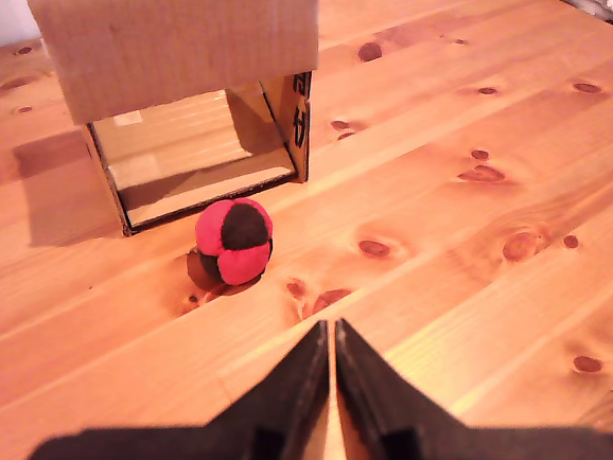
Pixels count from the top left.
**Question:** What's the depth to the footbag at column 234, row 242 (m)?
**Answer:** I'd say 0.296 m.

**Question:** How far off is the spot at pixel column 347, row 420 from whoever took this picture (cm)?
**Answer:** Looks like 10.0 cm.

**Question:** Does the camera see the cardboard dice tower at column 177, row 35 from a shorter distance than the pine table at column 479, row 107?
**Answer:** yes

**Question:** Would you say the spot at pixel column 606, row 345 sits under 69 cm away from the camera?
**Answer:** yes

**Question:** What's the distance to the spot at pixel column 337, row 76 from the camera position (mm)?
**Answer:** It's about 508 mm away.

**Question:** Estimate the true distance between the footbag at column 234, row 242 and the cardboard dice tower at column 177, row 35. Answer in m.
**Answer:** They're about 0.122 m apart.

